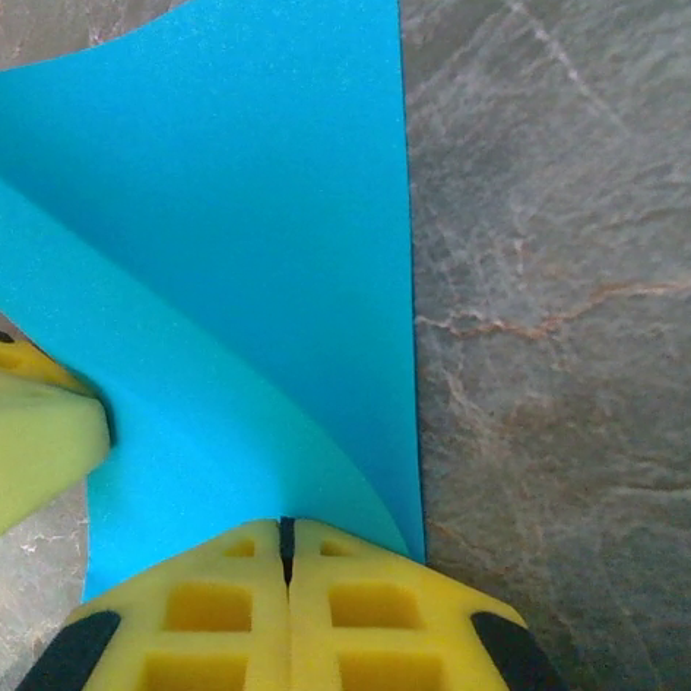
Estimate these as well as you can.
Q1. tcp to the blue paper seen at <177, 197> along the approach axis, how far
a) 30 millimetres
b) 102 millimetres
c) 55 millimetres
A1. a

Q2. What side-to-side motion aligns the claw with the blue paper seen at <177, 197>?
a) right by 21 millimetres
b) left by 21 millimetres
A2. b

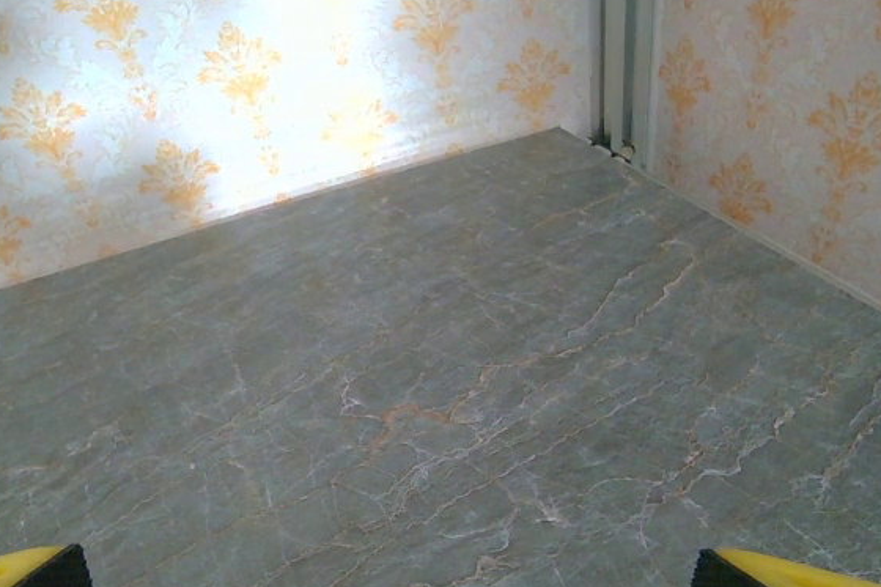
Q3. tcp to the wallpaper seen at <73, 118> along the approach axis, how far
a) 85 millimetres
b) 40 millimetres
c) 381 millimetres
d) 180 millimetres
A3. c

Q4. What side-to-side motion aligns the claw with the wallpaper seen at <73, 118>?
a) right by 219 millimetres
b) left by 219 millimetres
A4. b

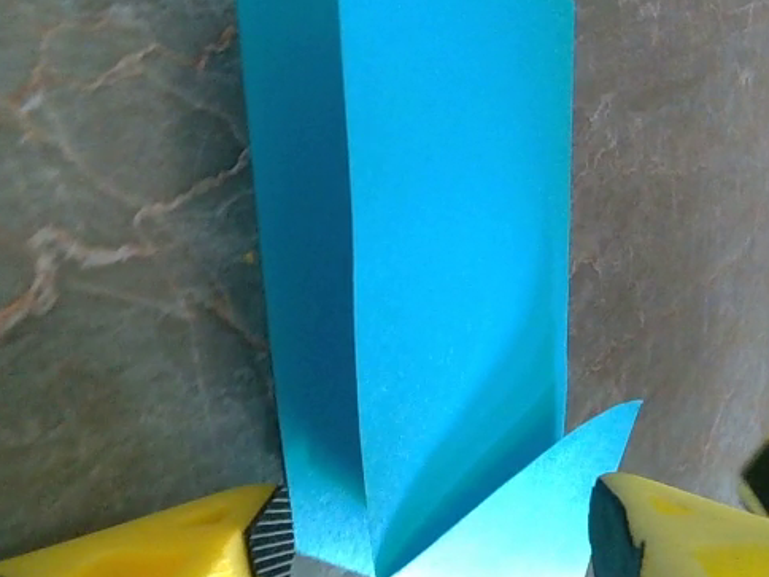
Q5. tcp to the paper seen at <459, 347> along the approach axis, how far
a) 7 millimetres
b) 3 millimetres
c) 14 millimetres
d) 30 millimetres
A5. d

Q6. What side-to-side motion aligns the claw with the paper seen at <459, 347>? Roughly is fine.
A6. right by 3 millimetres

